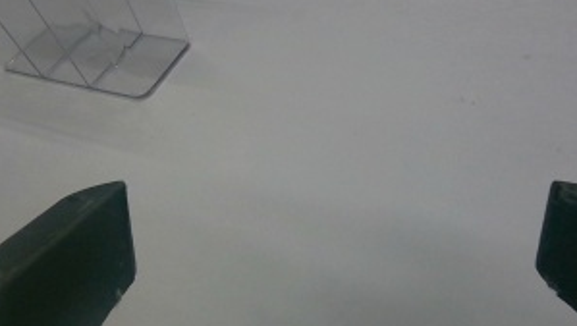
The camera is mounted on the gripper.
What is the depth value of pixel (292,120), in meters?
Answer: about 0.229 m
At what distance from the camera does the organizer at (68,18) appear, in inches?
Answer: about 8.5 in
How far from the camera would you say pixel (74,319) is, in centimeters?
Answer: about 7.2 cm
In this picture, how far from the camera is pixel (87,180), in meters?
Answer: about 0.223 m
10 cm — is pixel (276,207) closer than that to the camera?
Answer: no
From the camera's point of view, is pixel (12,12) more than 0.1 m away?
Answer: yes
